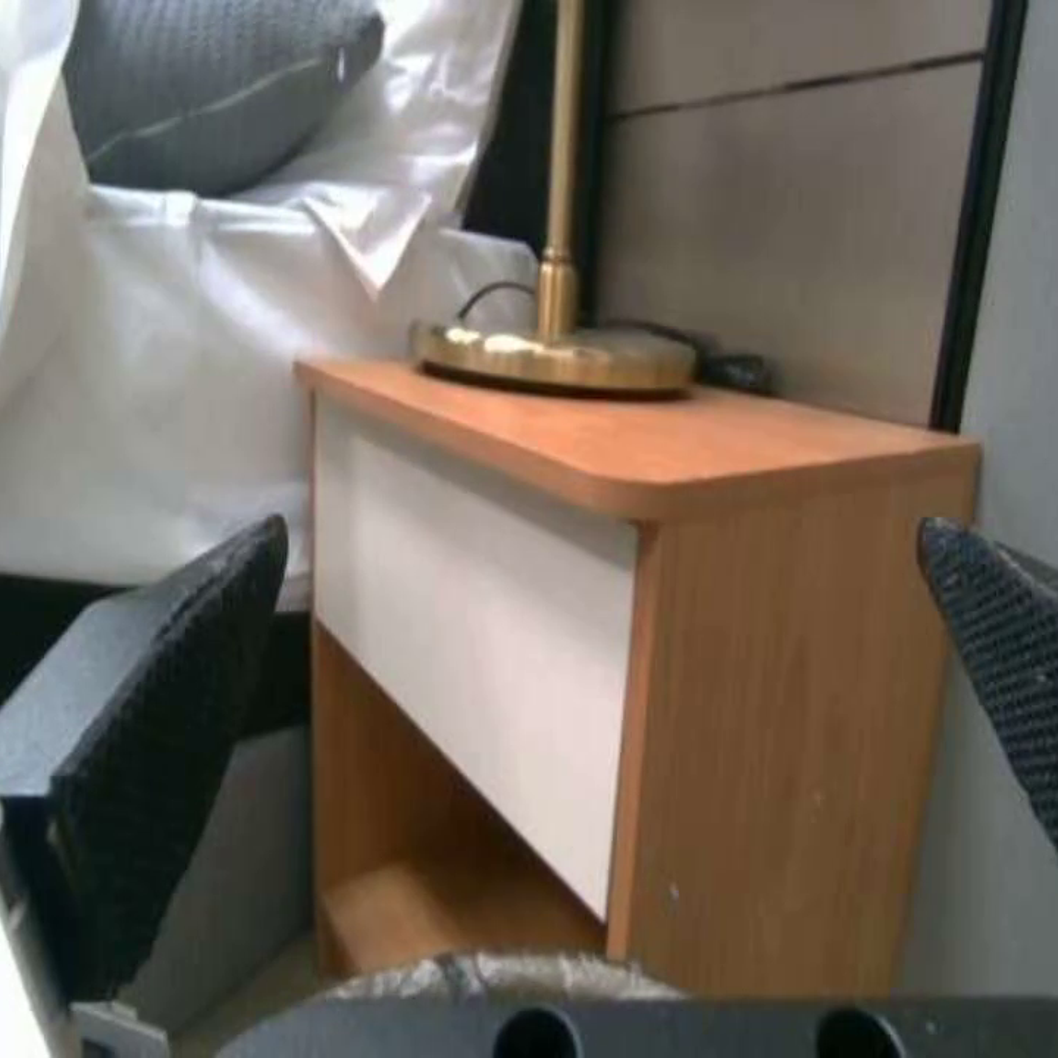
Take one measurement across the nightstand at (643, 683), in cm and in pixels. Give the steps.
Real size ≈ 47.3 cm
Edge pixels: (313, 665), (941, 700)
Apparent size = √((941 − 313)² + (700 − 665)²) = 629 px
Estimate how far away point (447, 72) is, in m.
0.654
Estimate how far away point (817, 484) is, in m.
0.341
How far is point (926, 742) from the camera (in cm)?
47.8
